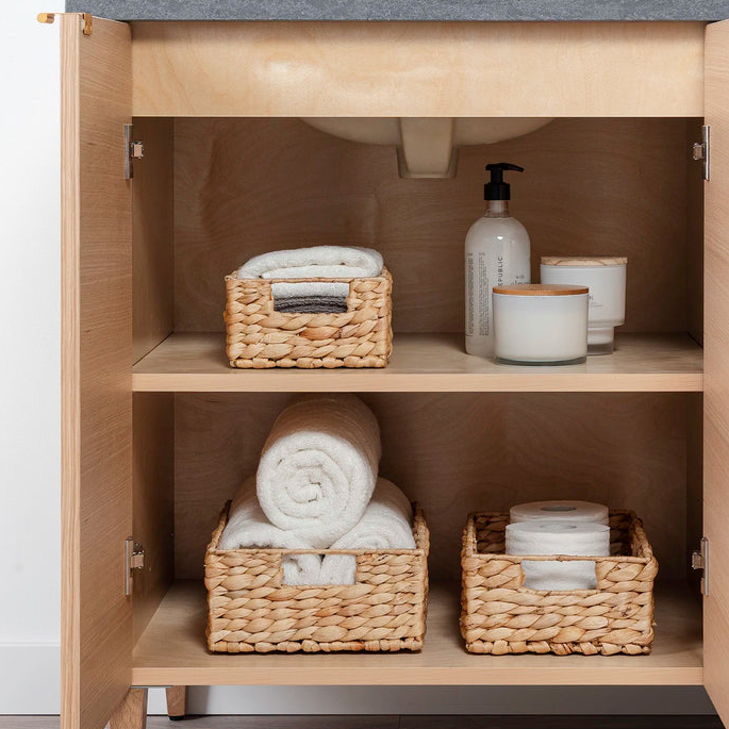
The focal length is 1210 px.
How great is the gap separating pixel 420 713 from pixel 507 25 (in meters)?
0.98

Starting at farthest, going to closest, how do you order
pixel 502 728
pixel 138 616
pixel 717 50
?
pixel 502 728 > pixel 138 616 > pixel 717 50

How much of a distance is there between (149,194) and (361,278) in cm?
30

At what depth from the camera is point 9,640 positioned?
5.74ft

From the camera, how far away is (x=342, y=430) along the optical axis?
4.61 ft

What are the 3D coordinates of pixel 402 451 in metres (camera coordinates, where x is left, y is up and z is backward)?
(-0.05, -0.12, -1.69)

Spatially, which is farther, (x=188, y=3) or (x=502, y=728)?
(x=502, y=728)

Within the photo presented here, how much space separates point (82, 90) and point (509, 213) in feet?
2.33

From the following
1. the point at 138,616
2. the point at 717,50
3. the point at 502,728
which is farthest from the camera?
the point at 502,728

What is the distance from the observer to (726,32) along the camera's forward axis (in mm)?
1148

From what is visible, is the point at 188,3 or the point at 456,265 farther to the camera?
the point at 456,265

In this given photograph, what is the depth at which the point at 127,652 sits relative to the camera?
4.32 ft

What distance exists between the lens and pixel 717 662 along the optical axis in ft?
4.10

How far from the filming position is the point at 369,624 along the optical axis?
1.36 m

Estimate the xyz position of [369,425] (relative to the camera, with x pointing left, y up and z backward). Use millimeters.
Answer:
(-7, -77, -1537)

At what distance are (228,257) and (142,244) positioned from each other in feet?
0.91

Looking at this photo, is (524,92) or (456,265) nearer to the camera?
(524,92)

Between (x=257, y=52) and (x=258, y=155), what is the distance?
42 centimetres

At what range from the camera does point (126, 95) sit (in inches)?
48.9

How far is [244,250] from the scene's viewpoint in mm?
1679

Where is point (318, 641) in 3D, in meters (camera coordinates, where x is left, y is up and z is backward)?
(0.05, -0.31, -1.37)

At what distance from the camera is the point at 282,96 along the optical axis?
1.25m

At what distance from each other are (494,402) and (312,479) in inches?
15.0
